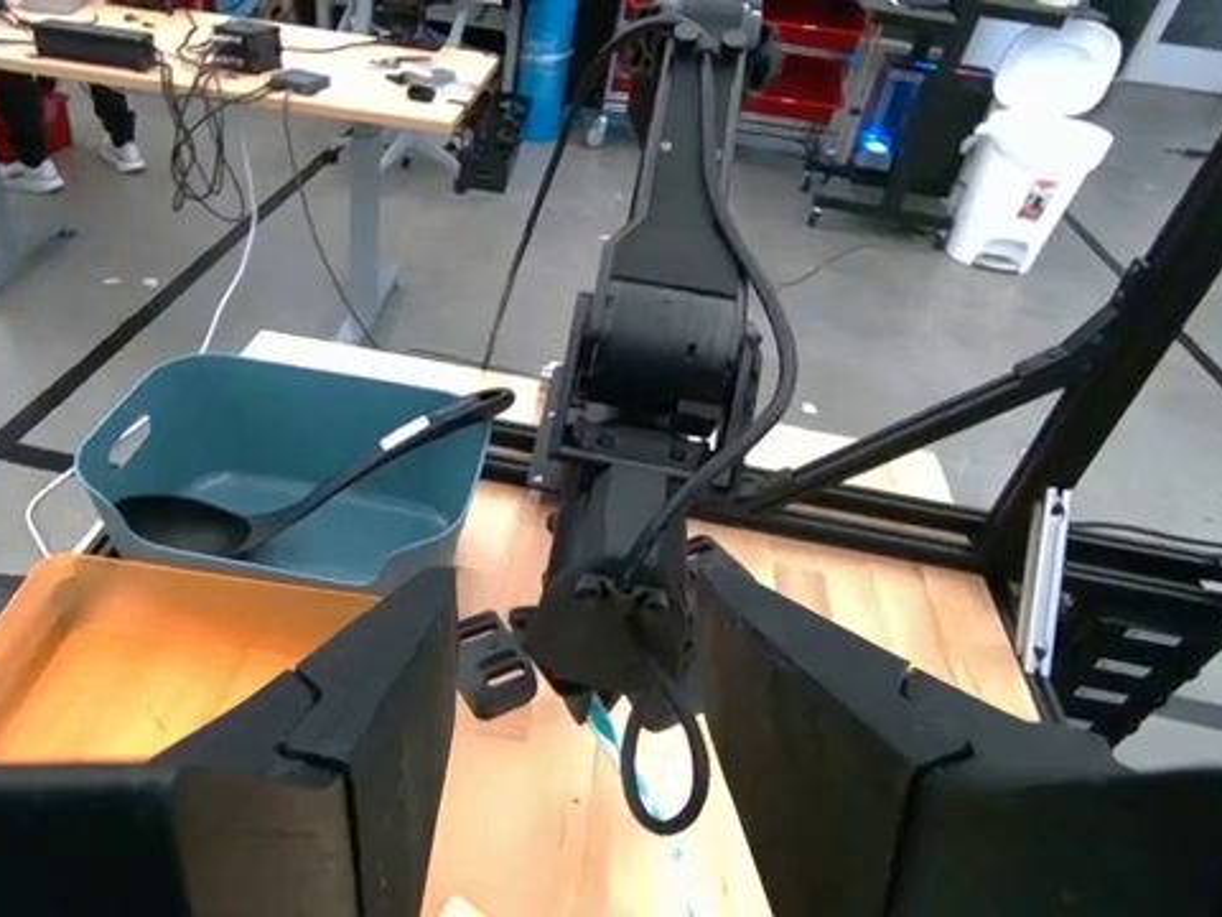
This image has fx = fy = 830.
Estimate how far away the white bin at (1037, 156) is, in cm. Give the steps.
True size: about 61.9 cm
Edges: (1014, 271), (1044, 116)
Size in the image = sqrt((1044 - 1014)^2 + (271 - 116)^2) = 158 px
Depth = focal length * true size / size in the image = 830 * 61.9 / 158 = 325.2 cm
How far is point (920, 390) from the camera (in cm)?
272.5
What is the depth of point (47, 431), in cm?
212.3
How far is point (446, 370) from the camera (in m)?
0.917
